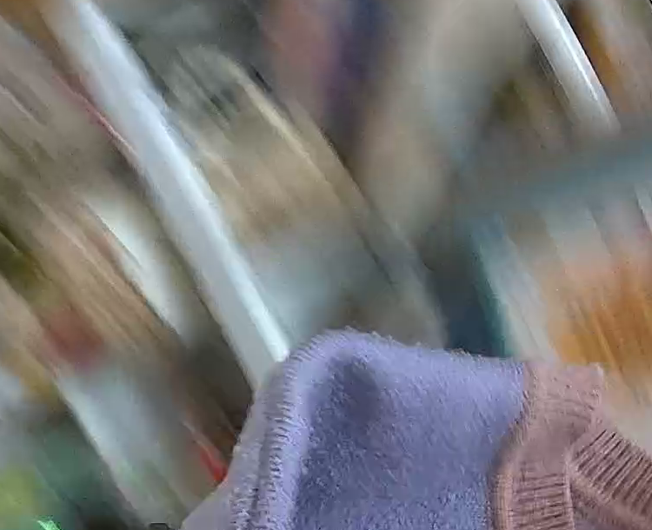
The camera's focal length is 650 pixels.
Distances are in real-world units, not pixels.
[request] Measure the spot at pixel (96, 160) to the spot at pixel (119, 96), straight line. Roughly is fine.
[reply] about 12 in
[request] Measure the spot at pixel (63, 367) to the spot at pixel (567, 77), straight line. Roughly is fine.
[reply] about 27 in
[request] Measure the spot at pixel (167, 53) to the spot at pixel (64, 262), straight line. Roughly is fine.
[reply] about 9 in
[request] Tell me the distance from the camera to the spot at pixel (63, 367). Roughly is fine.
[reply] about 31 in
[request] Who's closer to the camera, the spot at pixel (96, 160) or the spot at pixel (119, 96)?
[reply] the spot at pixel (119, 96)
[request] Looking at this photo, what's the depth of the spot at pixel (167, 53)? Roughly is fine.
[reply] about 21 in
